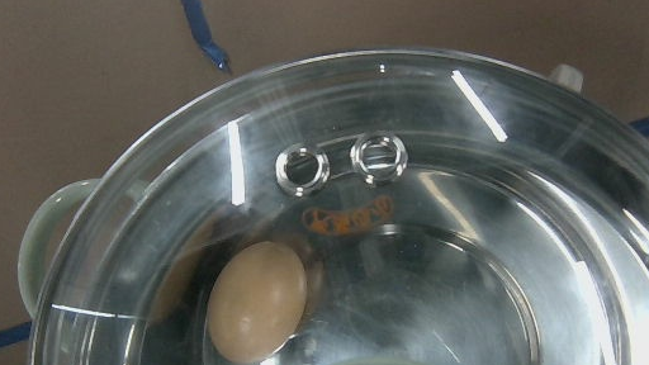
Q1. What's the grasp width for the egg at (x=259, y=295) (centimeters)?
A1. About 4.1 cm.

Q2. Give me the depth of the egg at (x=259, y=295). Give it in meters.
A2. 0.245 m or so.

